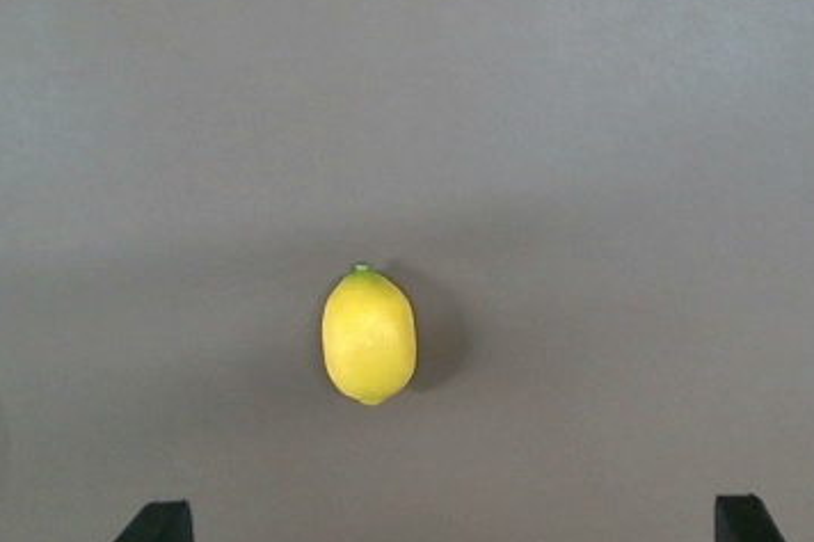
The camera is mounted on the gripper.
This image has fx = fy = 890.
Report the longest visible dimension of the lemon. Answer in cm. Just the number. 9.1
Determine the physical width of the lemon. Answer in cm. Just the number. 6.3
